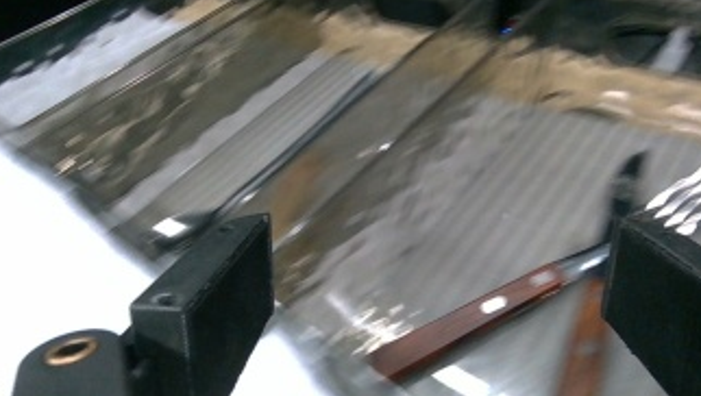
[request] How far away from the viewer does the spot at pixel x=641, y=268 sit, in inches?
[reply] Approximately 3.2 inches.
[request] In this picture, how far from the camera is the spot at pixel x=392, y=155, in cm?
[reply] Approximately 21.1 centimetres.
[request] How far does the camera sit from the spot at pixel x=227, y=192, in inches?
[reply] Approximately 12.9 inches.
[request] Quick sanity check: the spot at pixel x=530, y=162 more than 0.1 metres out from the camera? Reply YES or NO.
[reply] YES.
